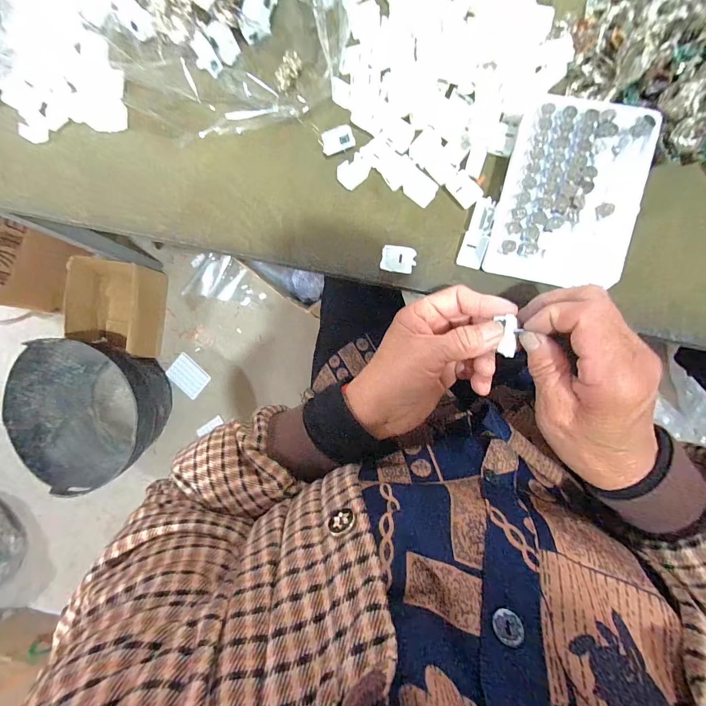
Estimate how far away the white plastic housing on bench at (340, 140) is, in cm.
29.0
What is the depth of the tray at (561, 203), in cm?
25.9
